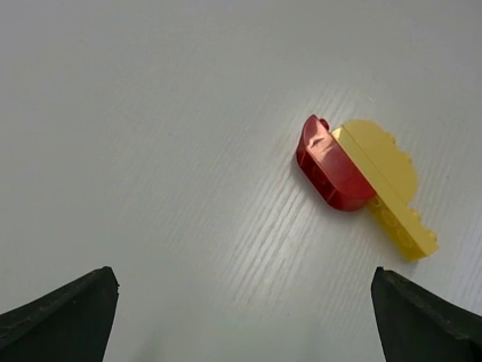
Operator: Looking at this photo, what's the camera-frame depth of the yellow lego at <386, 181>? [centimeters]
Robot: 27.0 cm
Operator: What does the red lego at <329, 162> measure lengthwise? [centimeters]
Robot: 6.2 cm
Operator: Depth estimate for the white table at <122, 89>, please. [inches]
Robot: 12.2 in
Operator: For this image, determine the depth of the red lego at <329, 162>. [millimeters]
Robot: 271 mm
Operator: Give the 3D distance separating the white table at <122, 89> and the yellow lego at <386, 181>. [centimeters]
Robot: 18.9 cm
